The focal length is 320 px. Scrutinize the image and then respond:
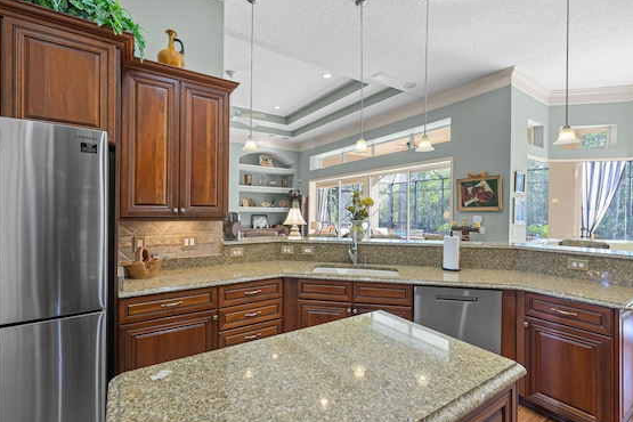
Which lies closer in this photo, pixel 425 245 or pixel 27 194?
pixel 27 194

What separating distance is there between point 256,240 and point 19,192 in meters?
1.94

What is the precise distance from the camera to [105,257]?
167 centimetres

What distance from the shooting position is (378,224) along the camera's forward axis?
6856 millimetres

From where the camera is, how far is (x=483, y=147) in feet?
15.1

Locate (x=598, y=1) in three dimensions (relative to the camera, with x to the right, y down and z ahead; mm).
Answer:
(2534, -1882, 2897)

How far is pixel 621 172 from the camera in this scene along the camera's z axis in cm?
552

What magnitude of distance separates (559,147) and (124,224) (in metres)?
6.16

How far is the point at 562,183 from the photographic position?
6.24 metres

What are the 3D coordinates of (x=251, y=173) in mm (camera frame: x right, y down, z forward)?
(-1751, -999, 8643)

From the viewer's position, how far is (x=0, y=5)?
1.59 m

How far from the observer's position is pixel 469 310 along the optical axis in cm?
231

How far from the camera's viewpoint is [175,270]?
2640mm

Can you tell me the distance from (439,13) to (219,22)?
2.10 meters

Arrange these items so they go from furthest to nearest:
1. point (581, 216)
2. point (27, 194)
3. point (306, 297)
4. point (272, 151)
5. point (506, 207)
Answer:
point (272, 151) → point (581, 216) → point (506, 207) → point (306, 297) → point (27, 194)

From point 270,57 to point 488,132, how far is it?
3215 millimetres

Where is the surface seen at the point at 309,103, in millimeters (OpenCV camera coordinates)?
(-137, -2167, 6457)

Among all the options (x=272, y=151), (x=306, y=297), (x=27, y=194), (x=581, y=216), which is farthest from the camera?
(x=272, y=151)

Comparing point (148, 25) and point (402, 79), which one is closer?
point (148, 25)

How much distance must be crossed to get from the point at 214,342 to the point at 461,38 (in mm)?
3903

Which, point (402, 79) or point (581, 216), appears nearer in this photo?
point (402, 79)

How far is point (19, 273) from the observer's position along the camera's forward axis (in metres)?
1.42

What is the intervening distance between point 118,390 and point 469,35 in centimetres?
421
